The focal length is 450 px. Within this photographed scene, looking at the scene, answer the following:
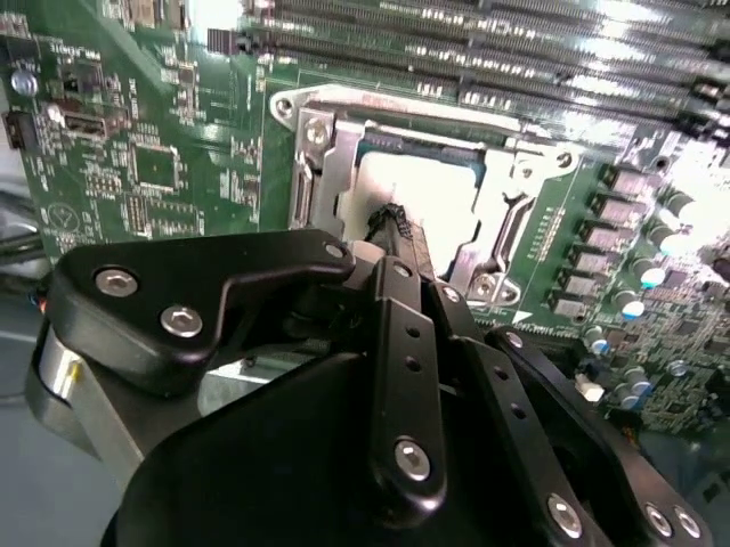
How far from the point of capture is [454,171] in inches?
5.87

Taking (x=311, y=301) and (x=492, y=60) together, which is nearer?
(x=311, y=301)

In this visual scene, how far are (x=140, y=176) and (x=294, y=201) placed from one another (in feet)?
0.19

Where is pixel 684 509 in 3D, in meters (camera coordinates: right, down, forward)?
(0.062, 0.046, 0.086)

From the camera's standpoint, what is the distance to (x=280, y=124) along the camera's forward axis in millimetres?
153

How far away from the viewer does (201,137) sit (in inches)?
6.19

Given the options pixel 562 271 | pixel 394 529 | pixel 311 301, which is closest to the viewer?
pixel 394 529

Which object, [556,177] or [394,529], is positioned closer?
[394,529]

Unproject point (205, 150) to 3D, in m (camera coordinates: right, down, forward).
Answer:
(-0.056, -0.042, 0.160)

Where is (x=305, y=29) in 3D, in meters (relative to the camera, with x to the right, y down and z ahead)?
(-0.017, -0.072, 0.134)

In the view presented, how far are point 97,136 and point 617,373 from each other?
225 millimetres

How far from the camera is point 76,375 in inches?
2.87

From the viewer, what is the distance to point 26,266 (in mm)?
210

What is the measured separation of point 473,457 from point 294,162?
0.364 feet

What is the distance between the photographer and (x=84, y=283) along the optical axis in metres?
0.07

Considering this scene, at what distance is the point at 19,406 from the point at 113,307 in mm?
152

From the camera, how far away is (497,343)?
0.396ft

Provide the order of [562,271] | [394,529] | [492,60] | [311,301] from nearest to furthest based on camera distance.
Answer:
[394,529] < [311,301] < [492,60] < [562,271]

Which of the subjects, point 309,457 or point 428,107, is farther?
point 428,107

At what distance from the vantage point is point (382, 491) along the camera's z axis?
60mm

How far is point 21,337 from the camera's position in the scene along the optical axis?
0.20 metres

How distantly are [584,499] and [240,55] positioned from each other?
0.495 ft

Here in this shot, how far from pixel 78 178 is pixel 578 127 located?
0.590 feet
